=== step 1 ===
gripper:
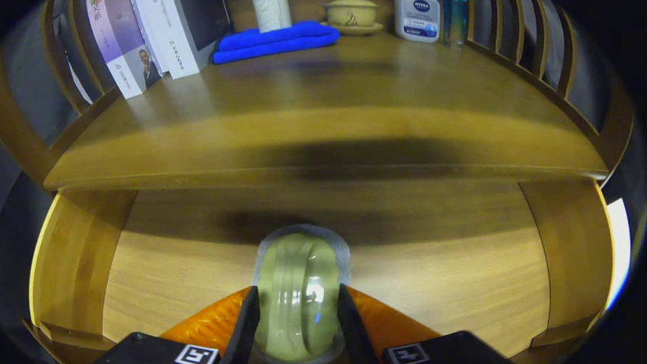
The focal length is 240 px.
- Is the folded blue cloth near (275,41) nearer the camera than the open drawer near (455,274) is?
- No.
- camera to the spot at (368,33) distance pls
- 9.8 in.
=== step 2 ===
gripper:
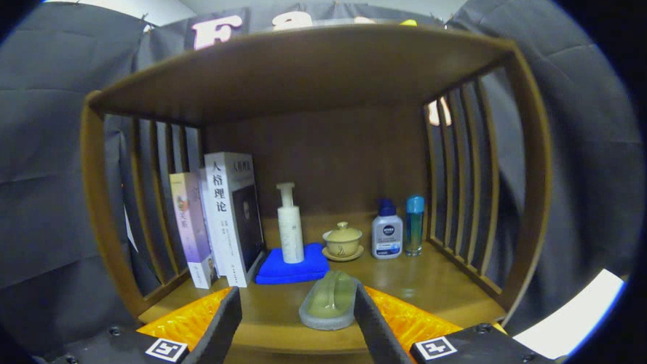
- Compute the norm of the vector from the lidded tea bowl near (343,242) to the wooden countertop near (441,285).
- 8.3 in.
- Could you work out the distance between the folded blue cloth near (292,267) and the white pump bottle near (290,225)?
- 3.7 in.
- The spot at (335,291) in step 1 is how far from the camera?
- 5.2 in.
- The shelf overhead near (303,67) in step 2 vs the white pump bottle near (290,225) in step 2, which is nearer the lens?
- The shelf overhead.
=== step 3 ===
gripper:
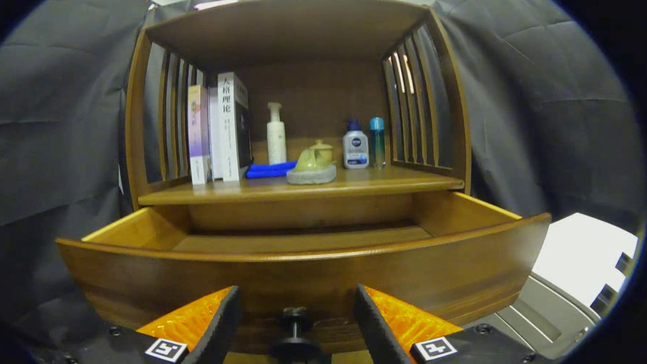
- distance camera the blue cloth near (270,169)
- 19.6 in.
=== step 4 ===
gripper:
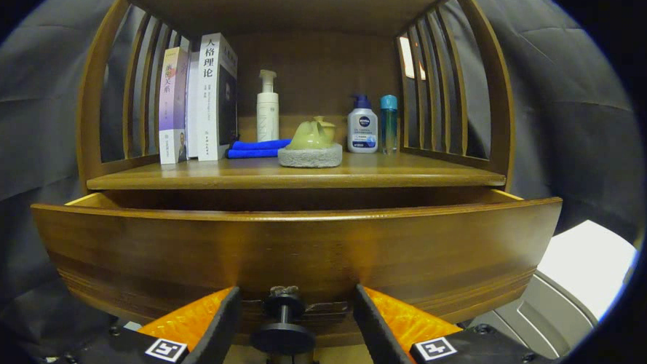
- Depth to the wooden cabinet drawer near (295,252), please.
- 5.2 in.
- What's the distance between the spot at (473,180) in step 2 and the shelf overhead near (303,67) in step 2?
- 12.7 in.
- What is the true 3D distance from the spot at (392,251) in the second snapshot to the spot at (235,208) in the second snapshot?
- 12.5 in.
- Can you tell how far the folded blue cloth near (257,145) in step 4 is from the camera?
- 15.2 in.
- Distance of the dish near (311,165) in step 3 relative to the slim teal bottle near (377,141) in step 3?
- 11.1 in.
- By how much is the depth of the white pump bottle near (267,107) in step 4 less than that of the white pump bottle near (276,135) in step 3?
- 4.7 in.
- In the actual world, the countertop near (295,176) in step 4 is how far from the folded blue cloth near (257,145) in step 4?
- 7.9 in.
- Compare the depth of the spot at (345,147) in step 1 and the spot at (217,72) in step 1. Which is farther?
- The spot at (217,72) in step 1.
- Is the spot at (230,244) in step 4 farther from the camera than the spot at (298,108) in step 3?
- No.
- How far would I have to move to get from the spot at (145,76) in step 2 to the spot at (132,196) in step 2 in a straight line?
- 29.9 in.
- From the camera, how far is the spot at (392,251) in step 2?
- 17.7 in.
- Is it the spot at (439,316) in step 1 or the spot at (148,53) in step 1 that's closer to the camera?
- The spot at (439,316) in step 1.
